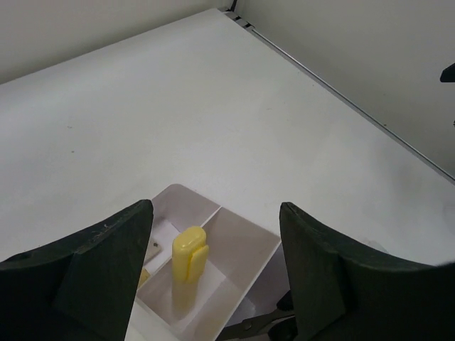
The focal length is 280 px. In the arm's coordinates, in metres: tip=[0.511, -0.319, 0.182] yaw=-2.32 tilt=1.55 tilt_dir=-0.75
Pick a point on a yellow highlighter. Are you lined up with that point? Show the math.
Yellow highlighter: pixel (188, 259)
Spot straight below the gripper: (196, 233)
Error right in the image ≈ -0.001 m
Error up in the image ≈ -0.013 m
Image right, in the arm's axes = (cos(yaw), sin(yaw)) = (cos(-2.32), sin(-2.32)) = (-0.681, -0.732)
Image up, in the arm's axes = (-sin(yaw), cos(yaw)) = (0.732, -0.681)
Move = error right × image right + error up × image up = -0.001 × (-0.681, -0.732) + (-0.013) × (0.732, -0.681) = (-0.009, 0.010) m
Goal = tip + move = (0.511, -0.319) + (-0.009, 0.010) = (0.502, -0.309) m
Length of the move = √((-0.009)² + 0.010²) = 0.013 m
Lined up (within 0.02 m)? 0.013 < 0.02, so yes
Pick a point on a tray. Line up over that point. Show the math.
Tray: pixel (245, 222)
Spot straight below the gripper: (196, 233)
Error right in the image ≈ 0.042 m
Error up in the image ≈ 0.025 m
Image right, in the arm's axes = (cos(yaw), sin(yaw)) = (cos(-2.32), sin(-2.32)) = (-0.681, -0.732)
Image up, in the arm's axes = (-sin(yaw), cos(yaw)) = (0.732, -0.681)
Move = error right × image right + error up × image up = 0.042 × (-0.681, -0.732) + 0.025 × (0.732, -0.681) = (-0.010, -0.048) m
Goal = tip + move = (0.511, -0.319) + (-0.010, -0.048) = (0.501, -0.367) m
Length of the move = √((-0.010)² + (-0.048)²) = 0.049 m
Already lined up (within 0.02 m)? 0.049 ≥ 0.02, so no
